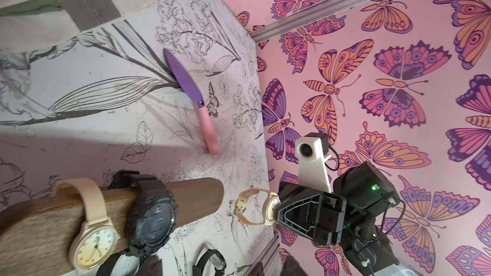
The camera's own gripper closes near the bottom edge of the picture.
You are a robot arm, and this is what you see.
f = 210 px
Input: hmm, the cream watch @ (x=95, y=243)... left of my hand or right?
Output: left
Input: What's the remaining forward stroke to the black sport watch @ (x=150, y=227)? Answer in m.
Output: 0.072
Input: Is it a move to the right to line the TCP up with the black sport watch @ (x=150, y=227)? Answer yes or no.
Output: No.
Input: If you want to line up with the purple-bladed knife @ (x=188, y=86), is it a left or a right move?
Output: left
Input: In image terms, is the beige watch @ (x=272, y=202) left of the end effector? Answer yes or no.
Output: No.
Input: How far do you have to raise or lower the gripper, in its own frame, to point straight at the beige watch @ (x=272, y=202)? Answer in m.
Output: down: 0.091
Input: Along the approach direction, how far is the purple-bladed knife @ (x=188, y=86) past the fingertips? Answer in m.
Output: 0.320
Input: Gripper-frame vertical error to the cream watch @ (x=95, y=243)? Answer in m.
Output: down: 0.036
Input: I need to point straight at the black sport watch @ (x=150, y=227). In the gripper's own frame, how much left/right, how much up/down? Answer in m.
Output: left: 0.065, down: 0.051
